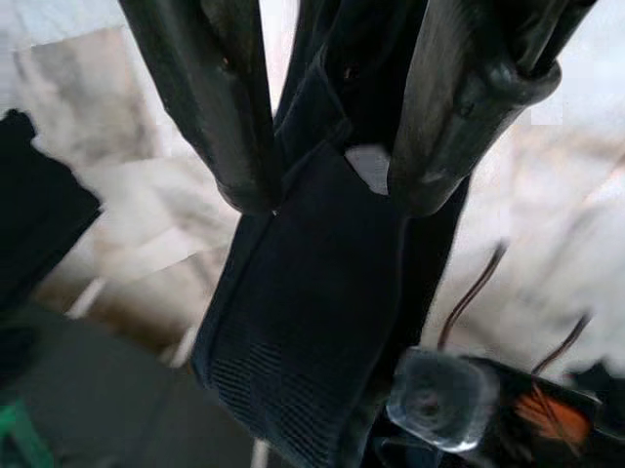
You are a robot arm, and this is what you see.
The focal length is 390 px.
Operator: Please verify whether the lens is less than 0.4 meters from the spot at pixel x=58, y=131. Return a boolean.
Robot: False
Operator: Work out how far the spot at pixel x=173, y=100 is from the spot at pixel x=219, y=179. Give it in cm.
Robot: Roughly 2.1 centimeters in a straight line.
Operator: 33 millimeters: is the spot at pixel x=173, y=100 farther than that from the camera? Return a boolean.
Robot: True
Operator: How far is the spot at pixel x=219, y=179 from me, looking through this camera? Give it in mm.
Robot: Close to 79 millimeters.
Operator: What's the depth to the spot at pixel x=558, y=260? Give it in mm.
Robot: About 1035 millimeters.
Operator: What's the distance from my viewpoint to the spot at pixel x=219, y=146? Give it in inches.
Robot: The depth is 2.6 inches.
